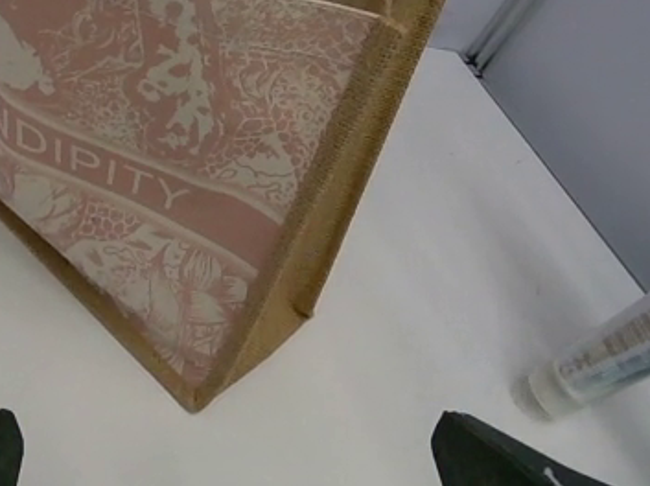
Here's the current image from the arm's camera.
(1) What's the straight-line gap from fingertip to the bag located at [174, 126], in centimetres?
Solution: ~26.2 cm
